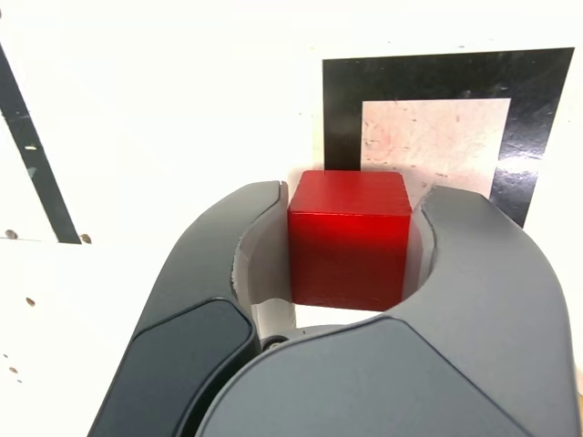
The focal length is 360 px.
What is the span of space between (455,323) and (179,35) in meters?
0.168

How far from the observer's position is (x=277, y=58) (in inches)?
6.37

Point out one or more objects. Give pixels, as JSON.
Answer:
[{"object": "small matte red cube", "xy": [350, 250]}]

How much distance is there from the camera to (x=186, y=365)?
0.063 m

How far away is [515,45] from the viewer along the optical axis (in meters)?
0.140

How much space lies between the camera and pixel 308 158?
0.594 ft

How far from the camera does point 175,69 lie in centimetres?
17.4

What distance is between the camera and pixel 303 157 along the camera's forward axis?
0.181m

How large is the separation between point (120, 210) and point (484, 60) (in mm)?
212

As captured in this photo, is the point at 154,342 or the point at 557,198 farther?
the point at 557,198

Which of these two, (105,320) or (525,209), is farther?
(105,320)

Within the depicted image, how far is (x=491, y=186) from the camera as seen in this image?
167mm

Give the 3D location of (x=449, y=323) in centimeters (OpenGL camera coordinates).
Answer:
(2.8, -1.8, -6.1)

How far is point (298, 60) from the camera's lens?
0.160 metres

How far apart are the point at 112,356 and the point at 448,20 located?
334mm

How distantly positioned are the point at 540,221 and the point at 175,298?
0.175m

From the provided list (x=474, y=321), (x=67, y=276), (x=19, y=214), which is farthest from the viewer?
(x=67, y=276)

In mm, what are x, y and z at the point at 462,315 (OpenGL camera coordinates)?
(31, -17, -62)
